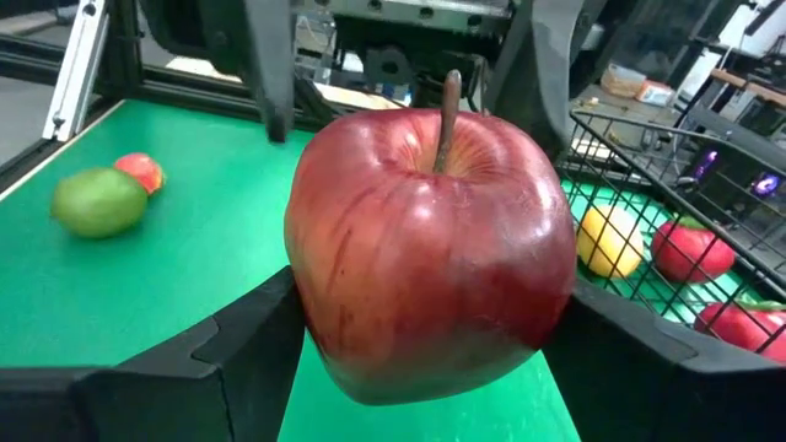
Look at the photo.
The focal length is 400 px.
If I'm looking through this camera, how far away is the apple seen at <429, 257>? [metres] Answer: approx. 0.072 metres
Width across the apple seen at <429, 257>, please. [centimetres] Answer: approx. 5.8 centimetres
